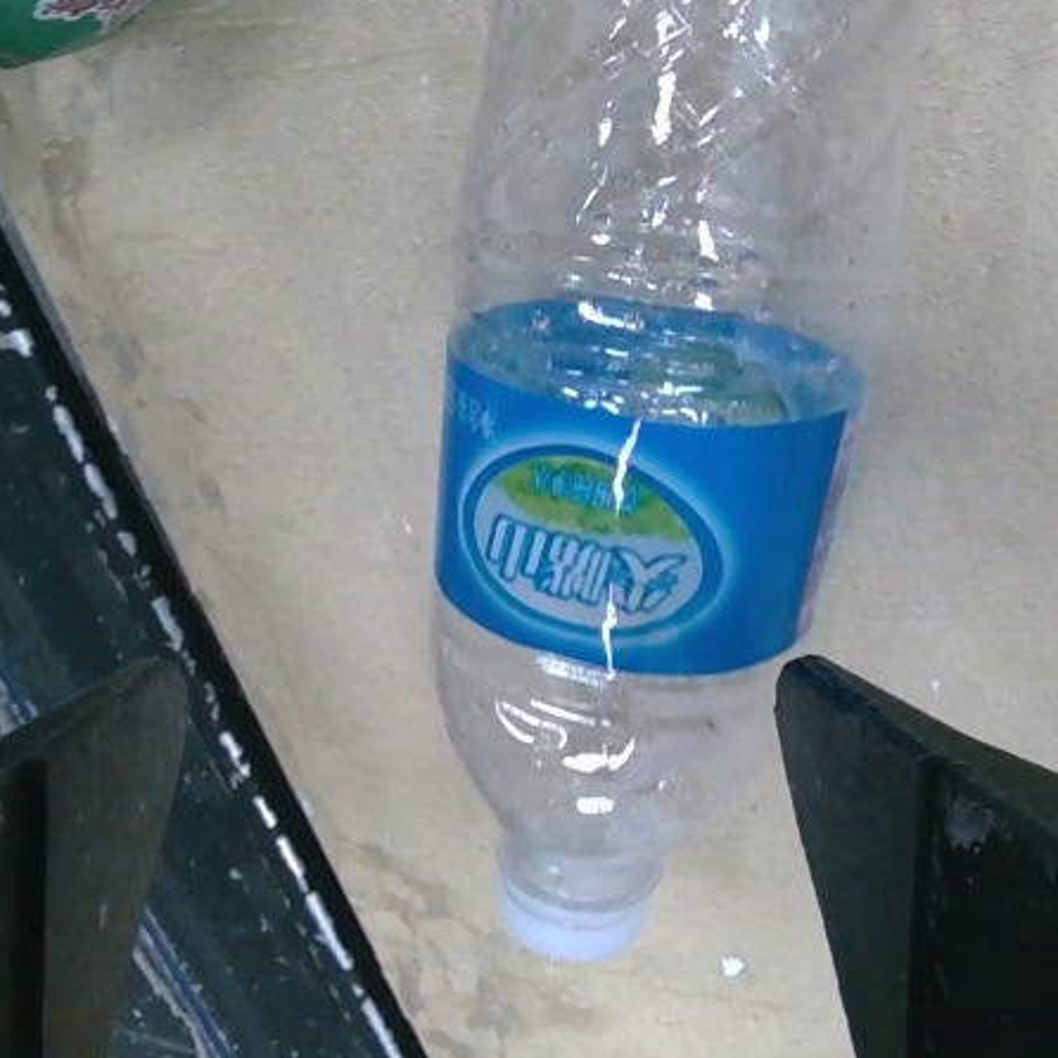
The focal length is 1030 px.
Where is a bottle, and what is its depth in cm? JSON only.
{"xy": [682, 183], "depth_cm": 17.4}
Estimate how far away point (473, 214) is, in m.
0.188
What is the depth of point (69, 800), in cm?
10.8
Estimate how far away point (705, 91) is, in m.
0.168
